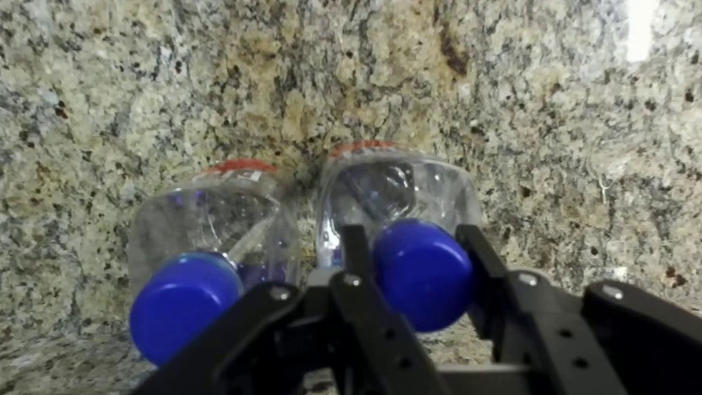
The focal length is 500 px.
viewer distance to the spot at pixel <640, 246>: 35 cm
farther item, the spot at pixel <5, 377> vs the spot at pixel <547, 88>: the spot at pixel <547, 88>
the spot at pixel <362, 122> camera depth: 31 cm
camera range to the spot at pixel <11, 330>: 31 cm
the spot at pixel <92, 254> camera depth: 31 cm
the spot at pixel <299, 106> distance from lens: 31 cm
